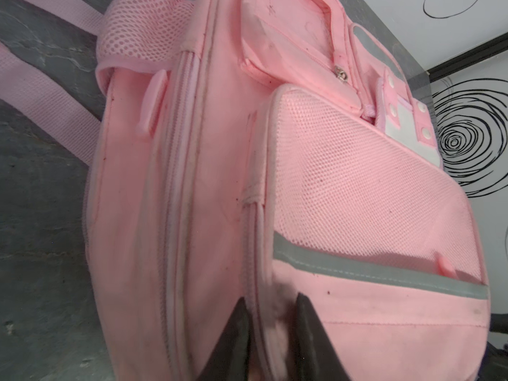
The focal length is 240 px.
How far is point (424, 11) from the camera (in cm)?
57.7
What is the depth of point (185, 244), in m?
0.094
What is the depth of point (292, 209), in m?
0.108
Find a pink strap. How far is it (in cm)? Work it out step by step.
Position in the image: (6, 69)
Endpoints: (12, 105), (38, 70)
Size in the image = √((38 - 12)² + (105 - 70)²) = 44 px
Actual size ≈ 2.5 cm
Distance from the camera = focal length × actual size / size in the image = 240 × 2.5 / 44 = 13.6 cm
